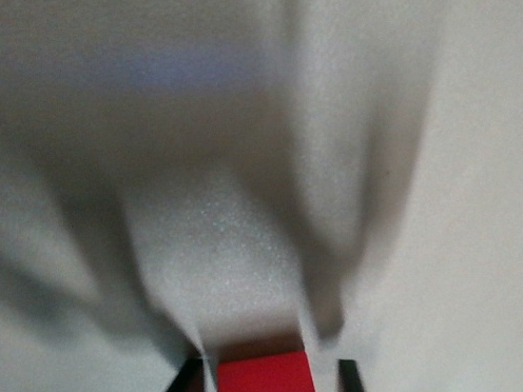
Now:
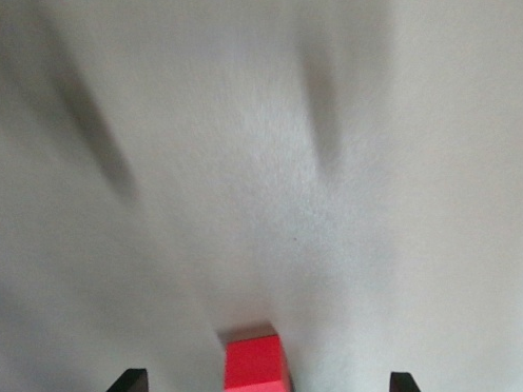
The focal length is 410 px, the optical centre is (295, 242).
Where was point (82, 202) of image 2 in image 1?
out of view
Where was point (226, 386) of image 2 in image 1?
out of view
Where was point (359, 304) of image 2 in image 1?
[438, 304]
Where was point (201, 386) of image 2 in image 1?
out of view
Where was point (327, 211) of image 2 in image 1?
[457, 120]
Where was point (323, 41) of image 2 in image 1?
out of view
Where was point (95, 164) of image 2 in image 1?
out of view
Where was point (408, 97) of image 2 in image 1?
out of view
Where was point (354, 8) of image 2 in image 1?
out of view
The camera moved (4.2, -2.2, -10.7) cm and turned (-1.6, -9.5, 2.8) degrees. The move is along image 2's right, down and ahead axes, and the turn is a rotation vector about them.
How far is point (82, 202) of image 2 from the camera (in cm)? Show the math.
Match in image 1: out of view, so can't triangulate
Depth ≈ 18.5 cm
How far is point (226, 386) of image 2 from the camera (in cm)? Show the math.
Match in image 1: out of view, so can't triangulate
Depth ≈ 23.6 cm
